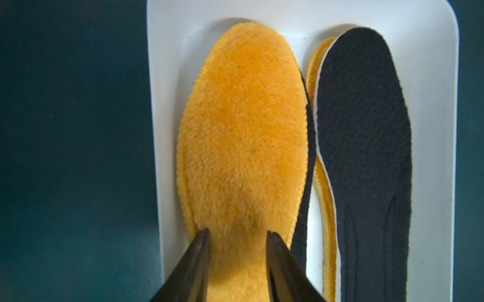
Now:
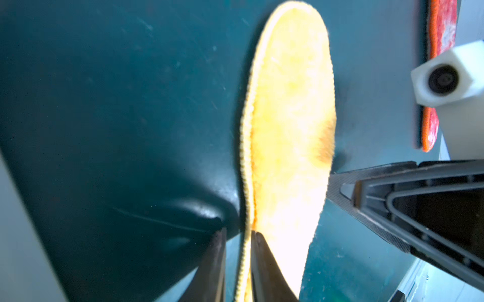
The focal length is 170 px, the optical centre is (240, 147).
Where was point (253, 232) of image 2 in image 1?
moved
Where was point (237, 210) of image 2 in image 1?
moved
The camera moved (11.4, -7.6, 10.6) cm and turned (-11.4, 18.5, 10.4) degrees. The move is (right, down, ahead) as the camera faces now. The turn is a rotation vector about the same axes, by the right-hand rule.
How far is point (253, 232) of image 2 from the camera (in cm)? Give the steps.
Match in image 1: it moved, so can't triangulate
Depth by eye ≈ 9.3 cm
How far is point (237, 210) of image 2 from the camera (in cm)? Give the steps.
Match in image 1: it moved, so can't triangulate
Depth by eye ≈ 9.6 cm
